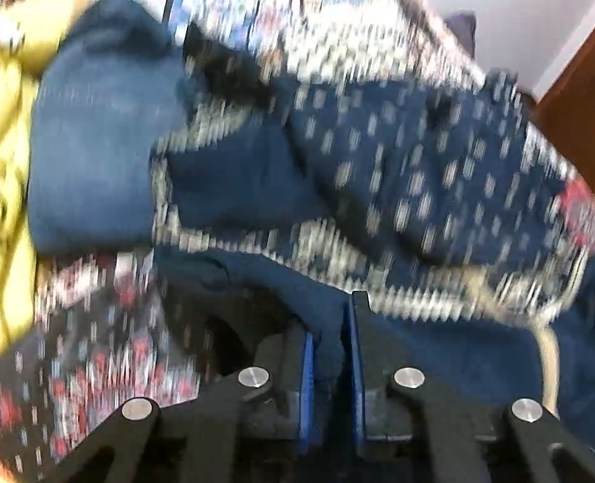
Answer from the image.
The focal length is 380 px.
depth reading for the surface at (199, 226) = 24.7cm
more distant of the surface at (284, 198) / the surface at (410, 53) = the surface at (410, 53)
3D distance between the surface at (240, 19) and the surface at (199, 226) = 34.4cm
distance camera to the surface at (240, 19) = 44.1cm
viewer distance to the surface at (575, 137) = 161.1cm
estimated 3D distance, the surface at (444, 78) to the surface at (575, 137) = 169.6cm
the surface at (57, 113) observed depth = 26.0cm
